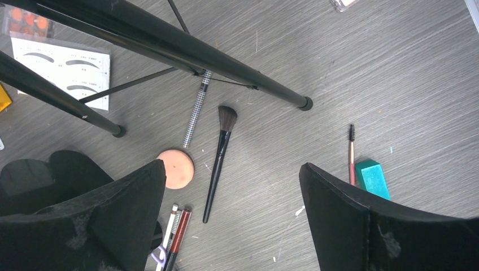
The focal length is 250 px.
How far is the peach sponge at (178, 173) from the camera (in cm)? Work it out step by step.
True size ~ 5.8 cm
Endpoints: (171, 149), (183, 187)
Size in pixels = sqrt((183 - 171)**2 + (187 - 149)**2) = 40 px
Distance = focal length * true size / size in pixels = 250 * 5.8 / 40 = 36.2 cm
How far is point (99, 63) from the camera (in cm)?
34.8
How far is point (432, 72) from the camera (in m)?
0.302
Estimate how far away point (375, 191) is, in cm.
30.8
